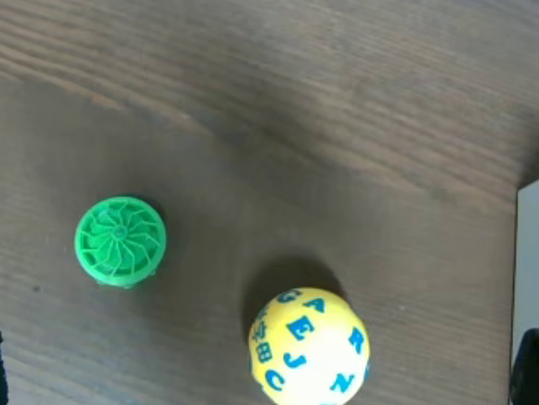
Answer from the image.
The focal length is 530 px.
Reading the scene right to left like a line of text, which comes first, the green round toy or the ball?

the ball

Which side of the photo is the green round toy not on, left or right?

right

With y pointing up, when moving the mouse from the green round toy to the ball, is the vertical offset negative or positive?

negative

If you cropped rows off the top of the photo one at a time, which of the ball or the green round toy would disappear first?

the green round toy

